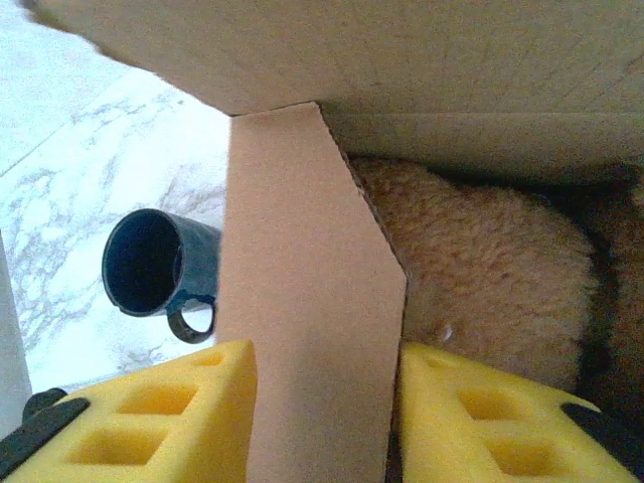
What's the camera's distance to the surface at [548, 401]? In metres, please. 0.064 m
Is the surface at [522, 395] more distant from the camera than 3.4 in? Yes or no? no
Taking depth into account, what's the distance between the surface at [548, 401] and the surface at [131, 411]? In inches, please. 2.7 in
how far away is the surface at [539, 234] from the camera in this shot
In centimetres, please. 14.6 cm
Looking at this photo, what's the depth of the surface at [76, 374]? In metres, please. 0.450 m
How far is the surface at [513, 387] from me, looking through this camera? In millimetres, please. 69 mm
